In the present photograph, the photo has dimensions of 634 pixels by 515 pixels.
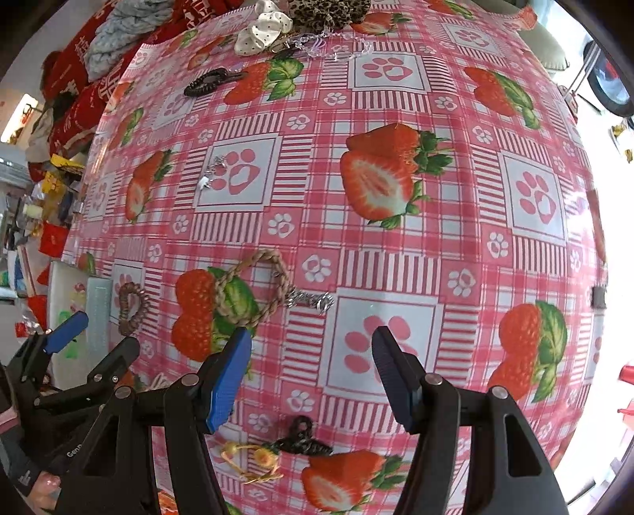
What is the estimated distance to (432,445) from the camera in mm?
45

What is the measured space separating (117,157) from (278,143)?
28.0cm

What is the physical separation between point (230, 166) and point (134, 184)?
14.9cm

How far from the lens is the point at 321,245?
0.164 metres

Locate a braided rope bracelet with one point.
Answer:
(254, 291)

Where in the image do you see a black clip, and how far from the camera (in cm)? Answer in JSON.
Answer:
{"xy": [303, 440], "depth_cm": 14.0}

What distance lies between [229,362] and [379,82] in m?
0.240

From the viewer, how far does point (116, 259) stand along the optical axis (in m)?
0.218

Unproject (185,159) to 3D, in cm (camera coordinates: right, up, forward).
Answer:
(-12.7, 11.2, 20.5)

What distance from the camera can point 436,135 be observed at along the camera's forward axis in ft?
0.495

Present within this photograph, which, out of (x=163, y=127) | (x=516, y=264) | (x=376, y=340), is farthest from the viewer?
(x=163, y=127)

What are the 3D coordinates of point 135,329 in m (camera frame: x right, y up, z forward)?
(-0.177, -0.059, 0.194)

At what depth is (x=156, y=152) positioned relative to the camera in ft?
0.725

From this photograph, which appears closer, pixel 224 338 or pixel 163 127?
pixel 224 338

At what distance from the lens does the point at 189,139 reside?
0.208m

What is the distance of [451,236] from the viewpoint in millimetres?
143

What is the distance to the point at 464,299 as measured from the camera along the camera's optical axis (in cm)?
13.6

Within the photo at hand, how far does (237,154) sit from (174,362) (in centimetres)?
19.3

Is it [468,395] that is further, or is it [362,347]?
[362,347]
